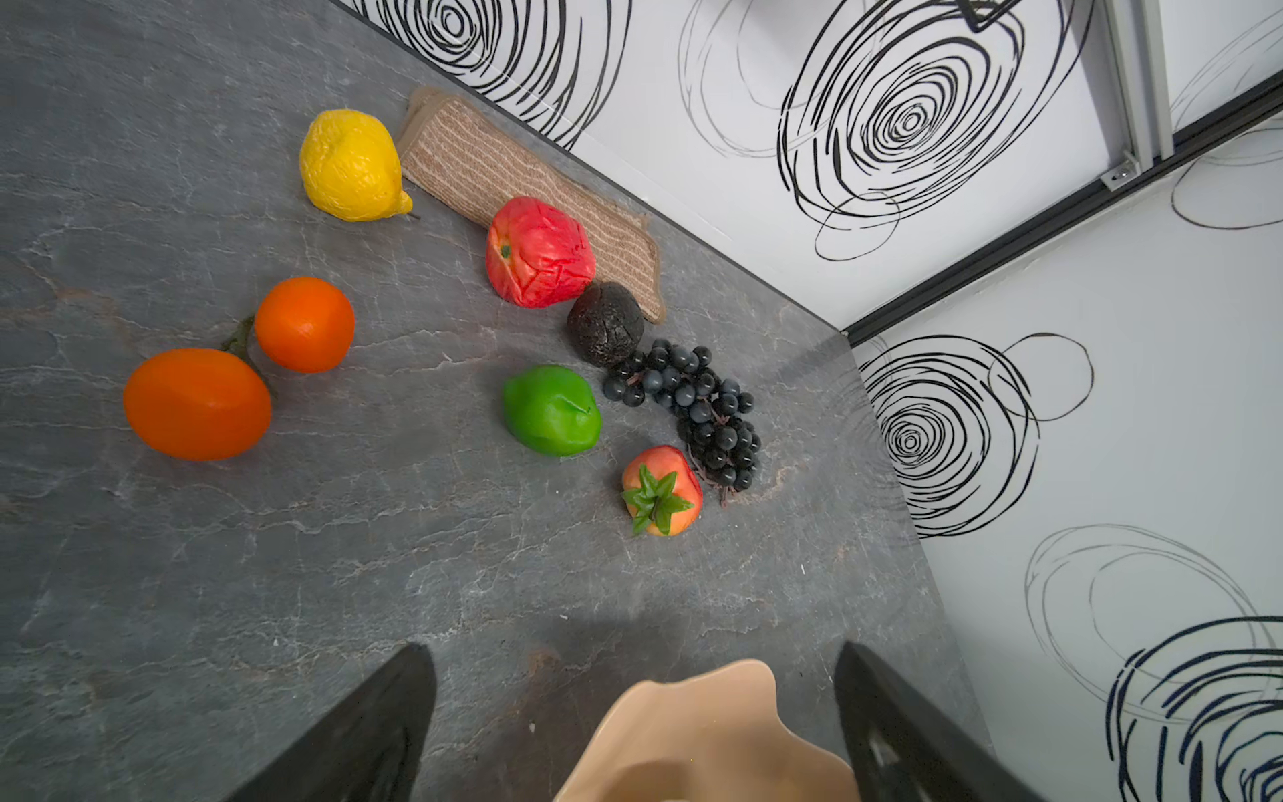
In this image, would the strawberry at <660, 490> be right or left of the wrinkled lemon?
right
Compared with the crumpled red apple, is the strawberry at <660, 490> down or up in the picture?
down
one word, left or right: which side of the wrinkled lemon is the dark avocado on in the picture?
right
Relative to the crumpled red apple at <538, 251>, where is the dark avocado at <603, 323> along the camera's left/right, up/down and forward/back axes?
4 centimeters right, 4 centimeters down, 3 centimeters forward
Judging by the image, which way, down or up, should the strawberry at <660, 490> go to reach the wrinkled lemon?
up
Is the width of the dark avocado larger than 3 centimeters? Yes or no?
yes
